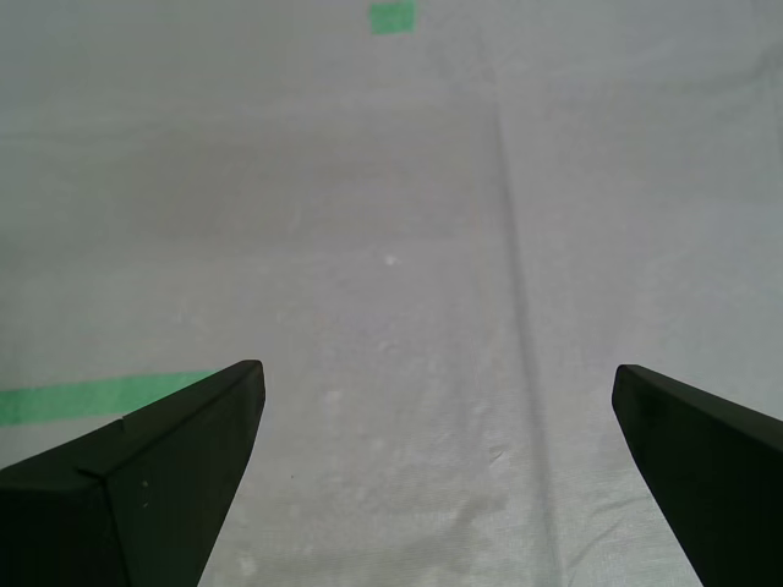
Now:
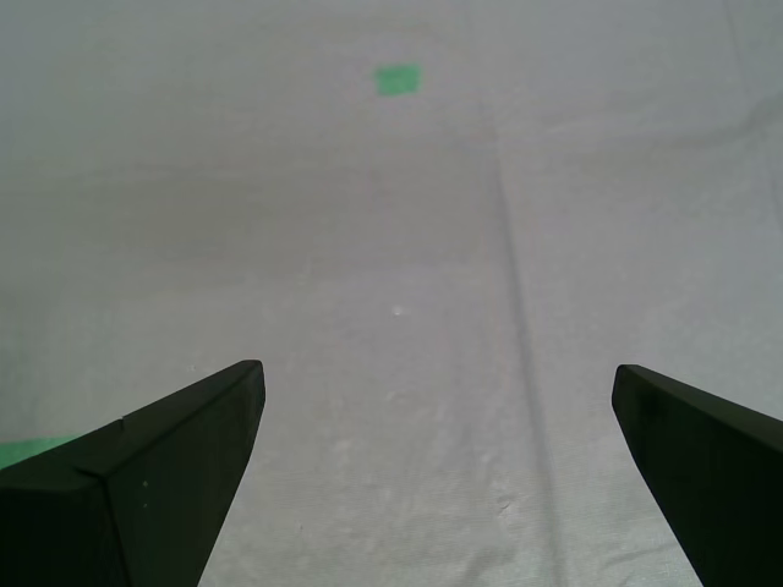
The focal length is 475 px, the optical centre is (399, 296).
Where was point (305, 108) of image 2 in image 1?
[294, 46]
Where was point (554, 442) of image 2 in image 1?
[548, 393]
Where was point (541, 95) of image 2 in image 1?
[543, 37]
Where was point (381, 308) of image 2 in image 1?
[373, 258]
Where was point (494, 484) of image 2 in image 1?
[487, 435]
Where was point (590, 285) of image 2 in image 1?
[588, 236]
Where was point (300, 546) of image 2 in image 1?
[291, 494]
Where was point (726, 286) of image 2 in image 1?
[726, 239]
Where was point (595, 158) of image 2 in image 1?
[598, 104]
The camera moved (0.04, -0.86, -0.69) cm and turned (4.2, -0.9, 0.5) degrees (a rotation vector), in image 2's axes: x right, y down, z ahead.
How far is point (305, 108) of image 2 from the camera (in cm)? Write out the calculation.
In image 1: (294, 46)
Lens distortion: small
Corrected for the turn = (294, 46) rotated by (-4.2, 0.9, -0.5) degrees = (303, 90)
Parallax in y = 90 - 108 = -18 px
Pixels from centre = 90 - 296 = -206 px
Depth = (focal length * move down - pixels from centre * move ahead) / parallax = (475 * (-0.86) - (-206) * (-0.69)) / (-18) = (-408.5 - 142.14) / (-18) = -550.64 / (-18) = 30.6 cm
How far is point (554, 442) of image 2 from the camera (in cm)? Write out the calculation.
In image 1: (548, 393)
Lens distortion: small
Corrected for the turn = (548, 393) rotated by (-4.2, 0.9, -0.5) degrees = (560, 429)
Parallax in y = 429 - 442 = -13 px
Pixels from centre = 429 - 296 = 133 px
Depth = (focal length * move down - pixels from centre * move ahead) / parallax = (475 * (-0.86) - 133 * (-0.69)) / (-13) = (-408.5 - (-91.77)) / (-13) = -316.73 / (-13) = 24.4 cm
